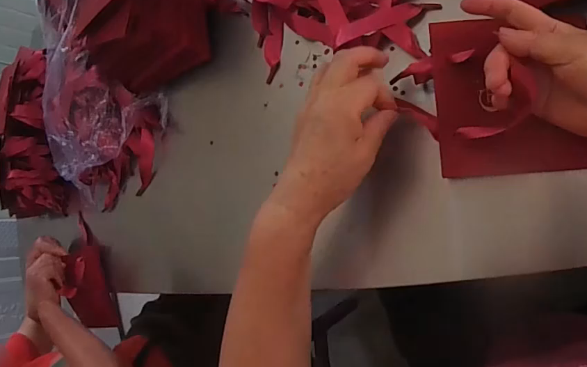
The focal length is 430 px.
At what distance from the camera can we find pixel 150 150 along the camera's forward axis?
567 mm

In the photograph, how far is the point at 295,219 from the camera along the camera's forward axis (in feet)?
1.070

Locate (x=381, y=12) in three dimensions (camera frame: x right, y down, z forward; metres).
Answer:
(0.079, -0.171, 0.397)

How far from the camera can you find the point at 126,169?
61.2cm

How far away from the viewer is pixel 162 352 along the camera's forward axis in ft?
2.501

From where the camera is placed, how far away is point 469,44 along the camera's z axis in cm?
32.0

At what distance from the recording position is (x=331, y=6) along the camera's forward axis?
1.371ft

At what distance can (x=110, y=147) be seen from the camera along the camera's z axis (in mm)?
539

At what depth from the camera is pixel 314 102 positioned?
13.16 inches

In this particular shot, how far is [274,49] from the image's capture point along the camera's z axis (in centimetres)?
47.6
